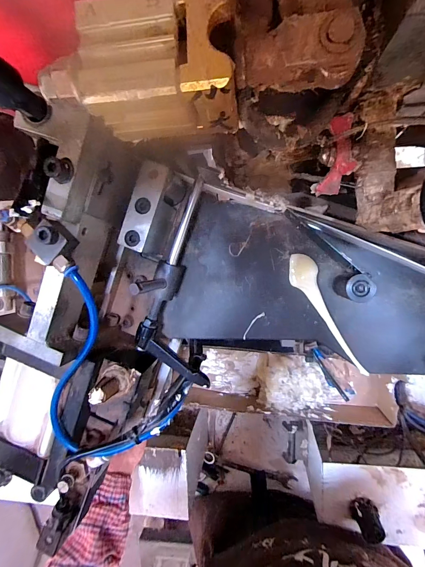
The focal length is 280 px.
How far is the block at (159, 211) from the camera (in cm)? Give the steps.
Edges: (167, 167), (139, 253)
True span ~ 8.9 cm
Apparent span = sqrt((167 - 139)**2 + (253 - 167)**2) = 90 px
Depth = focal length * true span / apparent span = 280 * 8.9 / 90 = 27.7 cm
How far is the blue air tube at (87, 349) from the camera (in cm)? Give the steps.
Edges: (76, 266), (77, 458)
True span ~ 17.4 cm
Apparent span = sqrt((77 - 76)**2 + (458 - 266)**2) = 192 px
Depth = focal length * true span / apparent span = 280 * 17.4 / 192 = 25.4 cm
